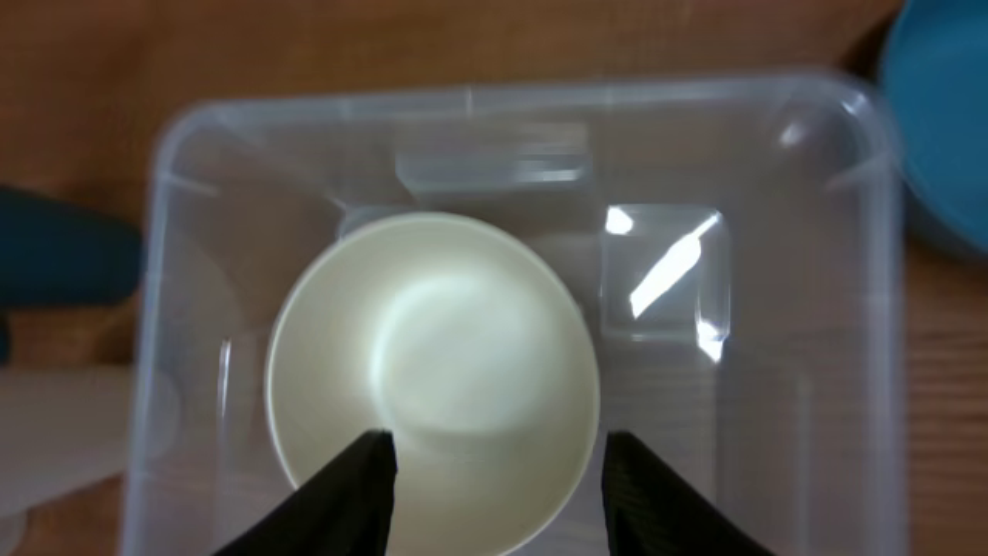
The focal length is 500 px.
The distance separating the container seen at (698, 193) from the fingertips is 22.3 centimeters.
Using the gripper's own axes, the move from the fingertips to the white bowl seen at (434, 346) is 3.3 centimeters left, 8.5 centimeters down and 17.2 centimeters forward.
